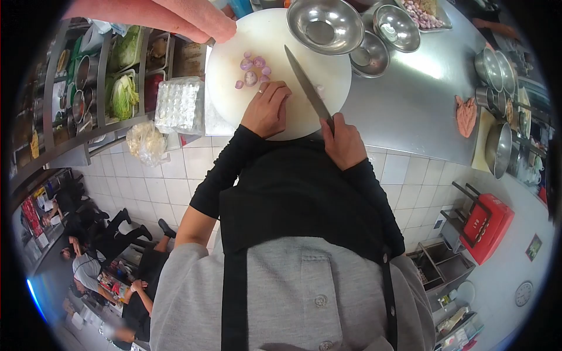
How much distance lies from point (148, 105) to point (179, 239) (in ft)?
4.006

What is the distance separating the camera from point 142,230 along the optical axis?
190.3cm

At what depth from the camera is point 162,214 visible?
173.3 cm

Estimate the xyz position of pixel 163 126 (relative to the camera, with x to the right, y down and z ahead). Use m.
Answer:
(-0.758, -0.330, 0.893)

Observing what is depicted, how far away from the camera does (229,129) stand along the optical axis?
20.95 inches

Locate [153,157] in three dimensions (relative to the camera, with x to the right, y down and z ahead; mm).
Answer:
(-834, -142, 903)

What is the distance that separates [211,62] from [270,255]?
1.504 ft

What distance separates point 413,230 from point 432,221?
0.361 m

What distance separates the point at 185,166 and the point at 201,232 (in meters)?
1.413

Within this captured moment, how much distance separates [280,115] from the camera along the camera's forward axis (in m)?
0.386

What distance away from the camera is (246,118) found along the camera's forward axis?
0.366 meters

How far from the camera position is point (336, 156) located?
0.345 metres

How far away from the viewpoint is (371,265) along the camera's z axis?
186mm

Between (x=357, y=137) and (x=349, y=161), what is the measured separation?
5.2 centimetres

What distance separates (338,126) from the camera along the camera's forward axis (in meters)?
0.337

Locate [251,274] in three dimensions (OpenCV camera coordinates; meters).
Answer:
(-0.037, 0.102, 0.173)

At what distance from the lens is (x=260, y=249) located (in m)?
0.201
